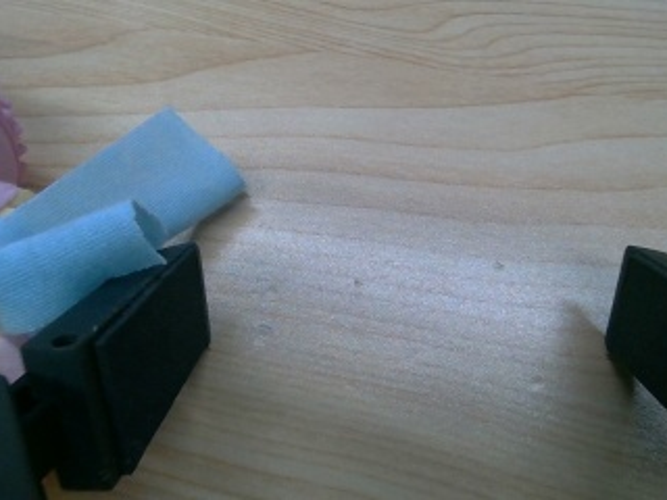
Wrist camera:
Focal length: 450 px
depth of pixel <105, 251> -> around 7.0 cm
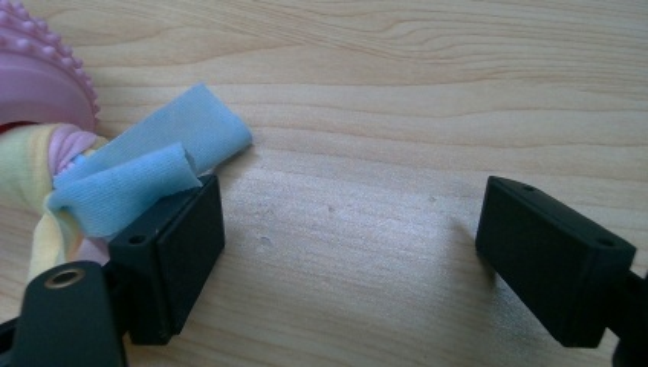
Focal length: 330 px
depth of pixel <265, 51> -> around 14.0 cm
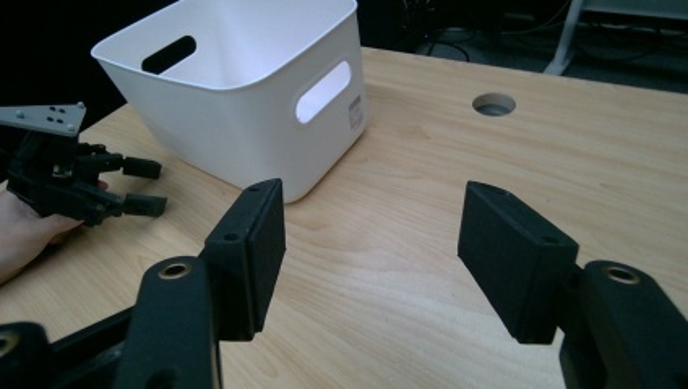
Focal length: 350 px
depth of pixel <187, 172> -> around 44.2 cm
